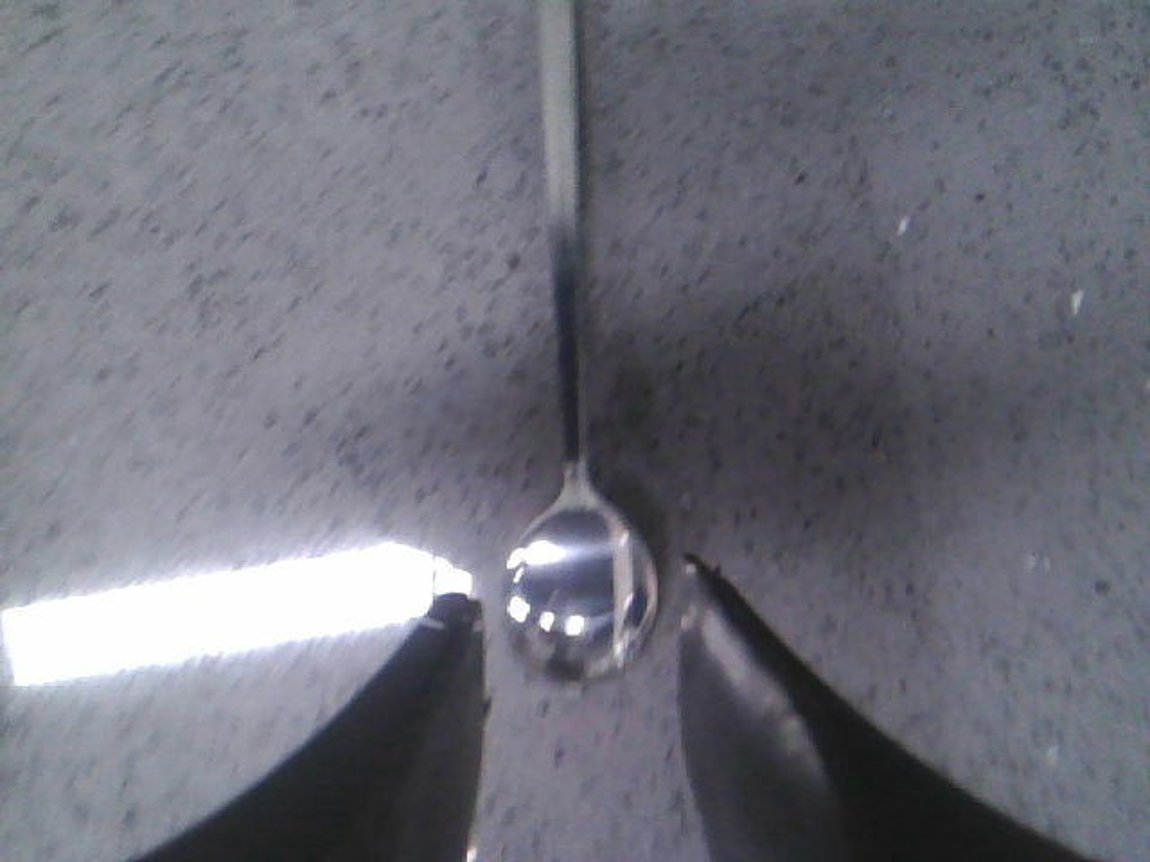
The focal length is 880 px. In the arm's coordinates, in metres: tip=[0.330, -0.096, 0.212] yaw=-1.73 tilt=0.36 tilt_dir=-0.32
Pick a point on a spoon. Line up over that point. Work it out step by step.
Spoon: pixel (581, 566)
Where the gripper would land: (564, 541)
Offset right in the picture: about 0.004 m
Offset up in the picture: about -0.006 m
Picture right, in the arm's axes = (cos(yaw), sin(yaw)) = (cos(-1.73), sin(-1.73)) = (-0.159, -0.987)
Picture up, in the arm's axes = (-sin(yaw), cos(yaw)) = (0.987, -0.159)
Move = offset right * picture right + offset up * picture up = 0.004 * (-0.159, -0.987) + (-0.006) * (0.987, -0.159) = (-0.007, -0.003) m
New position = tip + move = (0.330, -0.096) + (-0.007, -0.003) = (0.323, -0.099) m
Length of the move = sqrt((-0.007)^2 + (-0.003)^2) = 0.008 m
Lined up already (within 0.02 m)? 0.008 < 0.02, so yes
